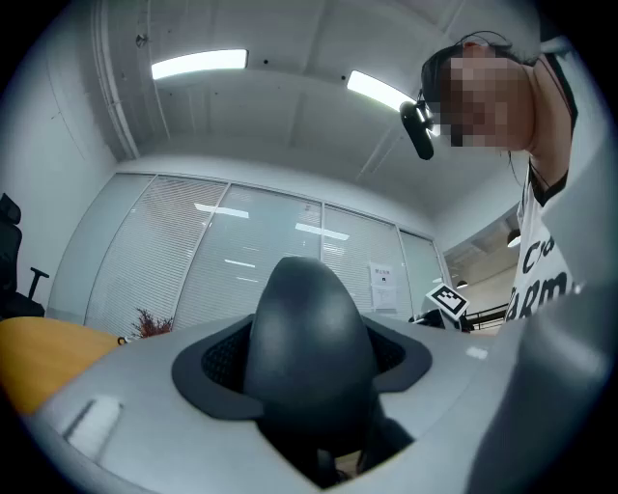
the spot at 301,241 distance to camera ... 1.35 m
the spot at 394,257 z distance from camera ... 1.54 m
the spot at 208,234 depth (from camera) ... 1.15 m
